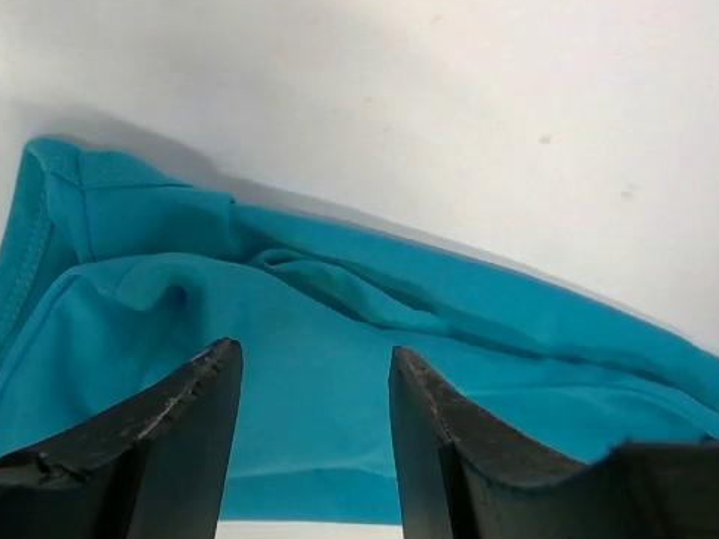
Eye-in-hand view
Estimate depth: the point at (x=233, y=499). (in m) It's roughly 0.287 m from the lens.
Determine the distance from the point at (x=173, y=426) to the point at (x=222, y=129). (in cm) Estimated: 15.6 cm.
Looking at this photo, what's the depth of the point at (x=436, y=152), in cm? Approximately 27.5 cm.
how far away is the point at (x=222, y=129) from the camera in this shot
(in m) 0.223 m, roughly.
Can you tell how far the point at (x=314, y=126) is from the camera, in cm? Maybe 24.1 cm.
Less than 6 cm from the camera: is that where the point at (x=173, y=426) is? No.
